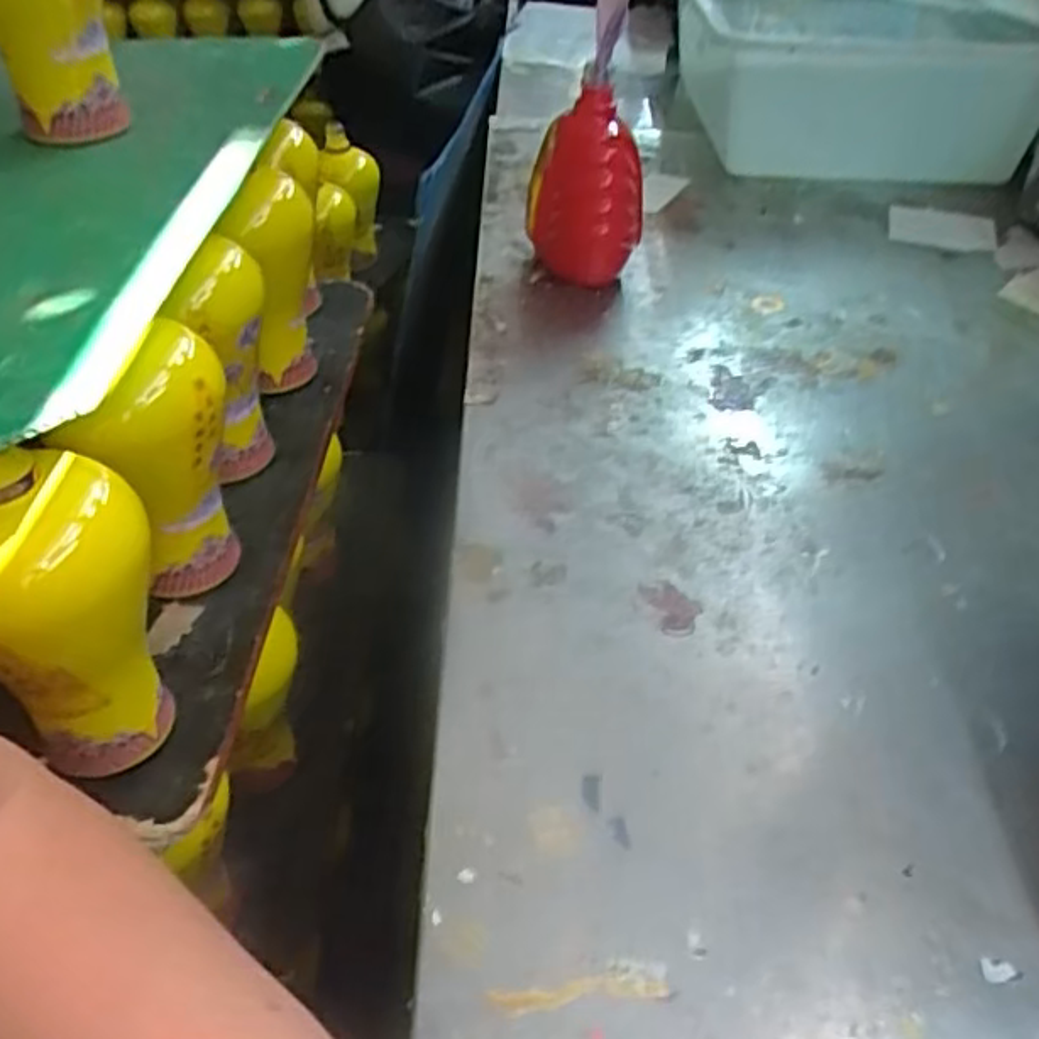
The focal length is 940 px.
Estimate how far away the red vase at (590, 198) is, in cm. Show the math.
Edges: (587, 82), (585, 287)
Real size ≈ 16.6 cm
Size in the image = √((587 − 585)² + (287 − 82)²) = 205 px
Distance = focal length × real size ÷ size in the image = 940 × 16.6 ÷ 205 = 76.1 cm
